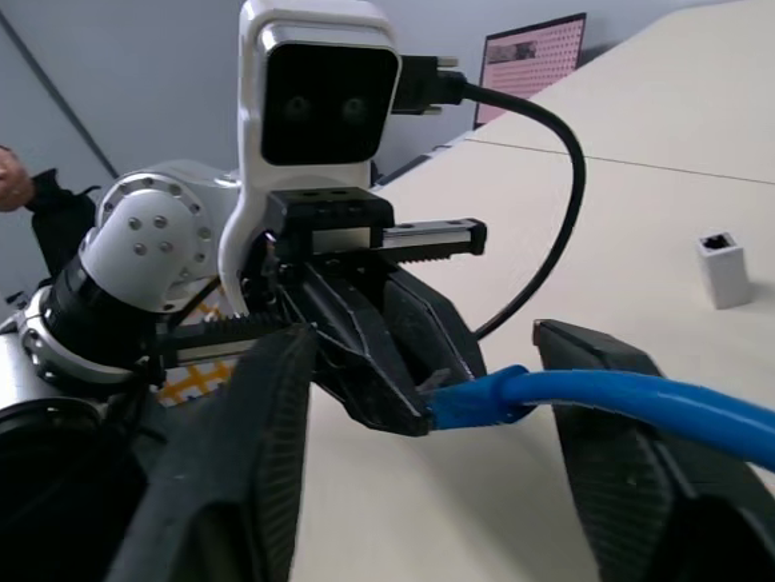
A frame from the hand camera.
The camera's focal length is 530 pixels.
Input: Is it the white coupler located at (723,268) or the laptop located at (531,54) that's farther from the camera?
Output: the laptop
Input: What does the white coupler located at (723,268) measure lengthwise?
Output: about 3.6 centimetres
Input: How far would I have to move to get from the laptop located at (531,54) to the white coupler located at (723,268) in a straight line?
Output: about 77.6 centimetres
